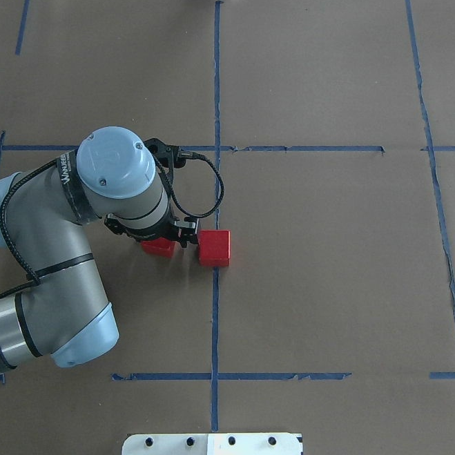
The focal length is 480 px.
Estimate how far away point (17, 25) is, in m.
0.988
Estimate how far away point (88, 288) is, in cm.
52.9
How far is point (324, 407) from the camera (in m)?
0.740
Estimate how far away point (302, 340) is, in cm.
77.7
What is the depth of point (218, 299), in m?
0.796
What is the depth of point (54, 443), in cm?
72.0
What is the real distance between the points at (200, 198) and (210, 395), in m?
0.327
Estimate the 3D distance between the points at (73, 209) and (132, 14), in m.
0.629
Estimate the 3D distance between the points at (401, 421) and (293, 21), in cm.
77.0
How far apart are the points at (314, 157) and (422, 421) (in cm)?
46.7
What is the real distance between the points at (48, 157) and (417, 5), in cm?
81.6
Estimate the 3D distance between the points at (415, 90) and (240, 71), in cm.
34.5
